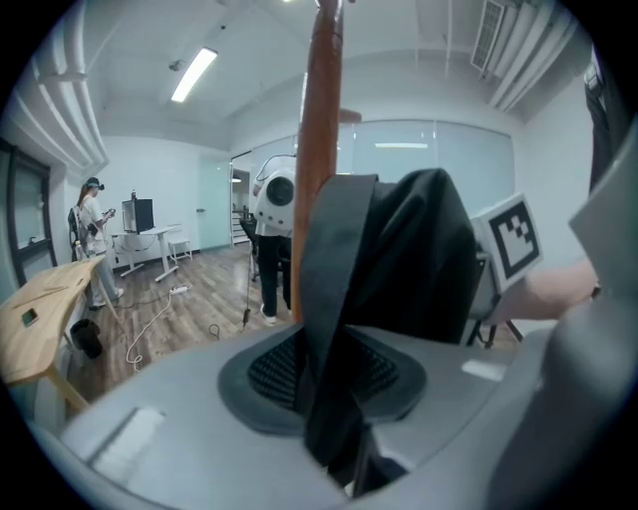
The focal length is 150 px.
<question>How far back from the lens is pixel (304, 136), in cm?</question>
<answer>10.0 centimeters.</answer>
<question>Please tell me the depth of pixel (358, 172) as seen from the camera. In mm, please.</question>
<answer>1973 millimeters.</answer>
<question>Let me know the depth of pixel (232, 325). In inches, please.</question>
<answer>52.1 inches.</answer>
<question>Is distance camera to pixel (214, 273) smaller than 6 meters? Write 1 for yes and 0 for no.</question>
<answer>1</answer>
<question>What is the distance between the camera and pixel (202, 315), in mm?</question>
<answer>1342 millimeters.</answer>
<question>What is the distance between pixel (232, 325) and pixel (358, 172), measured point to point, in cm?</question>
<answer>246.1 centimeters.</answer>
